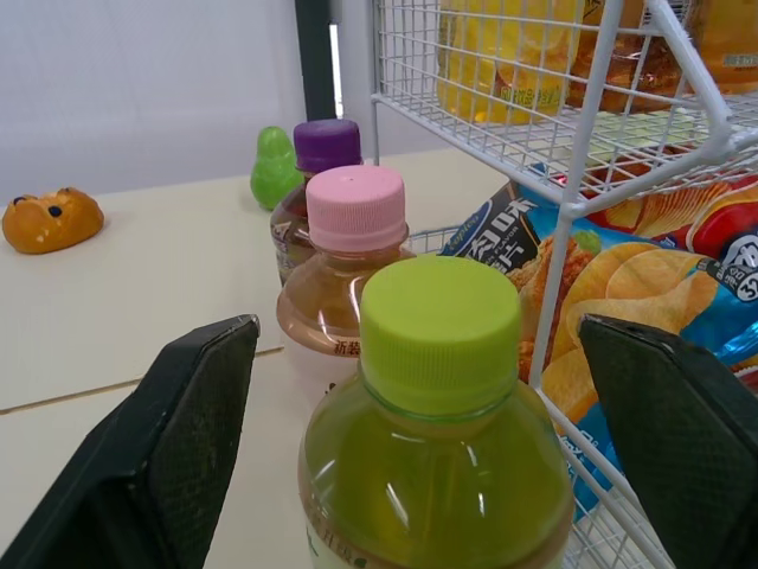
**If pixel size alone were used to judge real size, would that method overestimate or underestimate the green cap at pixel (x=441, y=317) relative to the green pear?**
overestimate

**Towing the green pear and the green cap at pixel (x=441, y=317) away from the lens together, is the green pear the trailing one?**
no

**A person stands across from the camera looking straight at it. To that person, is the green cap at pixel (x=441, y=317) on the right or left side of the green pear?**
left

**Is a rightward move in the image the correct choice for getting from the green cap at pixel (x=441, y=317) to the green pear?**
no

